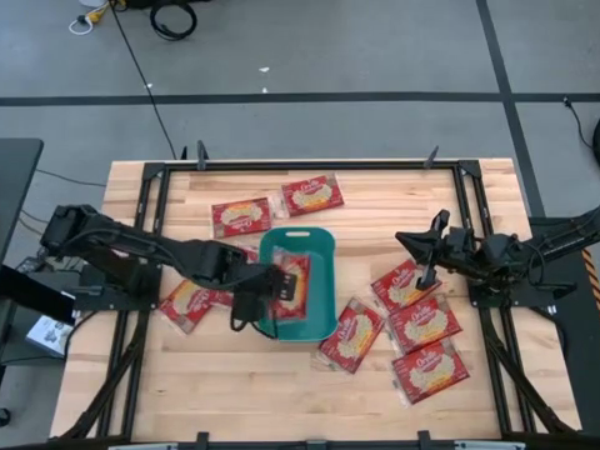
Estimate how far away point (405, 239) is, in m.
0.839
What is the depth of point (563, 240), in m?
0.791
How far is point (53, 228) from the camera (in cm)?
66.4
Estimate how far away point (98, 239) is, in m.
0.637
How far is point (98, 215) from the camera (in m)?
0.647
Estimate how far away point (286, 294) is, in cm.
79.3
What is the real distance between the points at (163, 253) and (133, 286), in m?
0.303
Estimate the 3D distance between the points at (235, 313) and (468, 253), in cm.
49.6
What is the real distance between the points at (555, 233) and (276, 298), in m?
0.578
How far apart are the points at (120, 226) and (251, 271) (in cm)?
22.8
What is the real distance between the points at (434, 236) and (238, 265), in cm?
41.2
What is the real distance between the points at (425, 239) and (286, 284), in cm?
30.8
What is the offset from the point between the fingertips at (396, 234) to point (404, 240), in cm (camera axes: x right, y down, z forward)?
1.3, 1.3, -1.1
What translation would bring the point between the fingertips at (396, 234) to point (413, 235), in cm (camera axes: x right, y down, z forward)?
3.2, 0.2, -0.9
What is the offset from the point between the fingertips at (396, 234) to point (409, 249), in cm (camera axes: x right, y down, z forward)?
2.7, 3.2, 0.1
